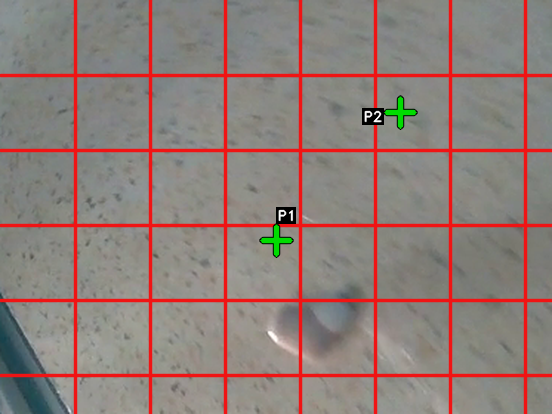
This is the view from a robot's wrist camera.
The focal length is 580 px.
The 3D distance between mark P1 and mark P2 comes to 0.058m.
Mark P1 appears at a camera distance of 0.195m.
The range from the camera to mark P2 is 0.169m.
